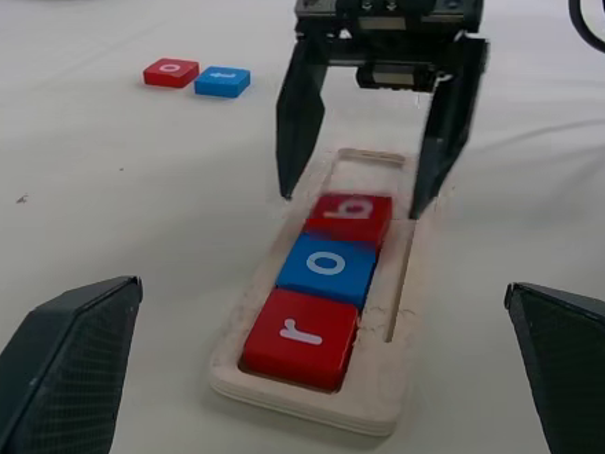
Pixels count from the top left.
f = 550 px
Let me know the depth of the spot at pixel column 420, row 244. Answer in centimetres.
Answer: 21.3 centimetres
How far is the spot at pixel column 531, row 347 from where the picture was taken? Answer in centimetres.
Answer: 9.4 centimetres
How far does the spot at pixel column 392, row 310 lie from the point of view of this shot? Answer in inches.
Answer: 7.2 inches
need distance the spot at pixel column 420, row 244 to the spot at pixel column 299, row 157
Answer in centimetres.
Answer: 6.2 centimetres
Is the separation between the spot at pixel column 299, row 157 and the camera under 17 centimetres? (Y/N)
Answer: N
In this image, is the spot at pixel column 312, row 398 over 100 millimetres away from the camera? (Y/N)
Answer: Y
